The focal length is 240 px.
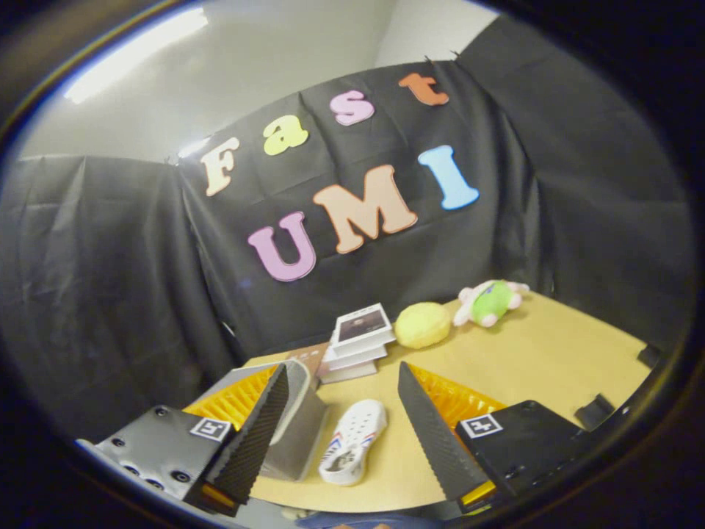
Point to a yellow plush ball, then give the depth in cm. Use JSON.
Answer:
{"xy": [422, 325], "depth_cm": 62.4}

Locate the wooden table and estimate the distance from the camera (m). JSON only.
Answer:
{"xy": [535, 361], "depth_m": 0.366}

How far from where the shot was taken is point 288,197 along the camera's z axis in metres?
1.112

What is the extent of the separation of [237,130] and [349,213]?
0.939 metres

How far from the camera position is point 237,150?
112.6 cm

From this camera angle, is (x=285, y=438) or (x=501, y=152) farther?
(x=501, y=152)

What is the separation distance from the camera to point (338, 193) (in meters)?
1.072

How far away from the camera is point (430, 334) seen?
0.611 meters

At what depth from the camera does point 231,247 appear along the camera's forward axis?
1167 millimetres

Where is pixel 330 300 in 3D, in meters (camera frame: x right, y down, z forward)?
(-0.109, 0.202, 1.154)

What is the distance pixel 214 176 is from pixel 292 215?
2.017 feet

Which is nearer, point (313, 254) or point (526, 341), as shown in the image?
point (526, 341)

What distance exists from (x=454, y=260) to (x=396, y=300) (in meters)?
0.343

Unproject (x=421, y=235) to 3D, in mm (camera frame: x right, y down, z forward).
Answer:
(306, -150, 1039)

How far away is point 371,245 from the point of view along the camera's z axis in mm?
1087

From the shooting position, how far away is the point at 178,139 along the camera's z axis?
116.2 centimetres

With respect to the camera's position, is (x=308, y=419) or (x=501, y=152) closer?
(x=308, y=419)

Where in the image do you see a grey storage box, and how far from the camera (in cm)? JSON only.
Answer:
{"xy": [300, 433], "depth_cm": 33.3}

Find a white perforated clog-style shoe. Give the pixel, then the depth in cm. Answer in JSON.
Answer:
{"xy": [352, 443], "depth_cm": 29.6}

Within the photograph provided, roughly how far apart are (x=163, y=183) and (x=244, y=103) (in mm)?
749

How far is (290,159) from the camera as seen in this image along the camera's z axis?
108.7 cm
